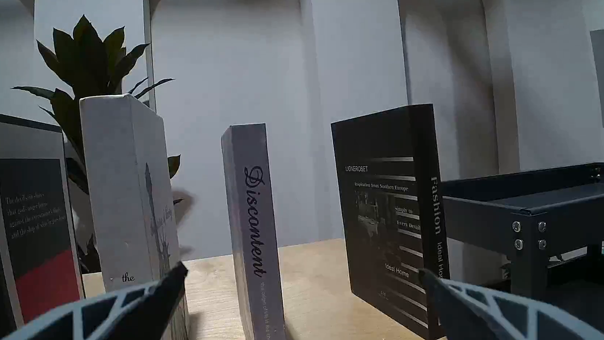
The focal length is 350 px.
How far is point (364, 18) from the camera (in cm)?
179.1
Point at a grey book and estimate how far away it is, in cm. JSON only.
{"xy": [248, 187], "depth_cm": 29.9}
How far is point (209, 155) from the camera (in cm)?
178.9
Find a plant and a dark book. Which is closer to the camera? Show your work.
Plant: at (93, 64), depth ≈ 118.9 cm
Dark book: at (388, 149), depth ≈ 38.4 cm
Compare the depths: 38.4 < 118.9
Closer to the camera: dark book
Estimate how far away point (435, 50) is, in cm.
214.2
